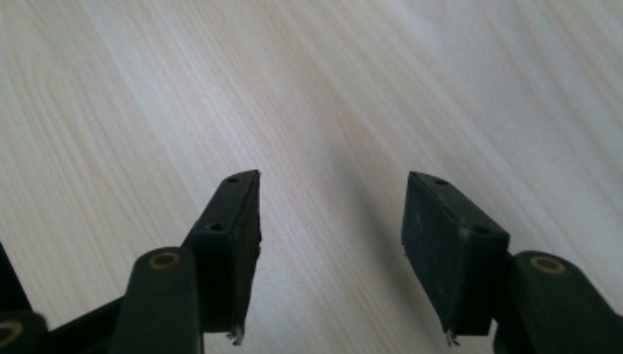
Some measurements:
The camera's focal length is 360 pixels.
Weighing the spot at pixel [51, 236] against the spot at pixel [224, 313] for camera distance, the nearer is the spot at pixel [224, 313].
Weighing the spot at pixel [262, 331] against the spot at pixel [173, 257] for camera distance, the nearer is the spot at pixel [173, 257].
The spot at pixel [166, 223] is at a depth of 0.164 m.
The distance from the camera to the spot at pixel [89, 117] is 0.171 m.
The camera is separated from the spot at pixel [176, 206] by 0.163 m.
